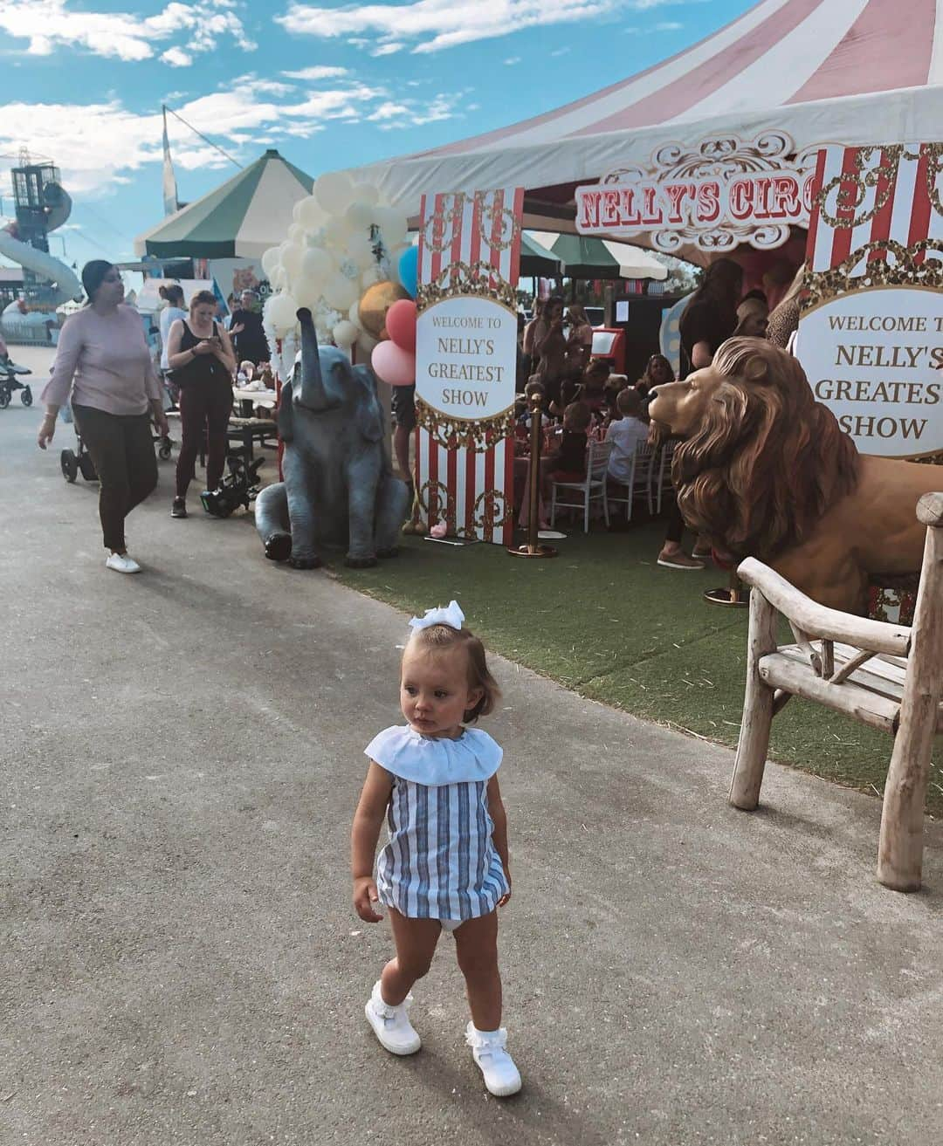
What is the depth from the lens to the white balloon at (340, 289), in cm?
748.8
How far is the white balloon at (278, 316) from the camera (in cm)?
759.0
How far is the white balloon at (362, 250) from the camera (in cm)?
748.4
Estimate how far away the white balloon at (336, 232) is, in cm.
746.1
